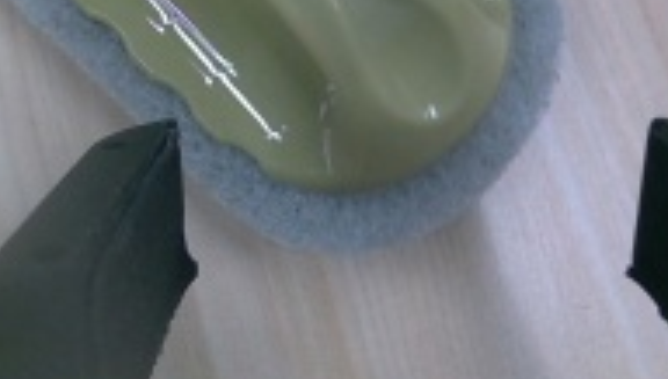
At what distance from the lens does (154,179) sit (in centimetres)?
8.9

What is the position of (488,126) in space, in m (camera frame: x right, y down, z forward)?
(0.029, -0.012, 0.141)

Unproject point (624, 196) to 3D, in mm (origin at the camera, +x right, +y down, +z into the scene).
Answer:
(63, 1, 164)

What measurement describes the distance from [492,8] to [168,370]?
0.100 m

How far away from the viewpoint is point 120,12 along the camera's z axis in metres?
0.137

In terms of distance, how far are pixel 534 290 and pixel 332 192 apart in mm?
54

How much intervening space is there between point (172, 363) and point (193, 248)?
2.4 centimetres

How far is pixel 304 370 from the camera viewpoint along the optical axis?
164mm

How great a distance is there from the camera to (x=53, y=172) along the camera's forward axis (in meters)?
0.163

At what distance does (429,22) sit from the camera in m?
0.121

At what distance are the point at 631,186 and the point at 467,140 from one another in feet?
0.153

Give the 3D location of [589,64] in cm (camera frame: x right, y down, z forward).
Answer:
(5.6, -2.8, 16.4)

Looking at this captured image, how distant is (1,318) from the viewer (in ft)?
0.225

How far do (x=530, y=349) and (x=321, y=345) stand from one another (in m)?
0.044

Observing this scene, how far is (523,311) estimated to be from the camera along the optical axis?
0.164 meters

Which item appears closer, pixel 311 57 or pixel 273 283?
pixel 311 57

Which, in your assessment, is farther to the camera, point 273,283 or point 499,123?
point 273,283

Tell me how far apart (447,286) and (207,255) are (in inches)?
2.03

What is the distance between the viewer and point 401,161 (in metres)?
0.130

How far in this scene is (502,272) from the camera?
0.537ft
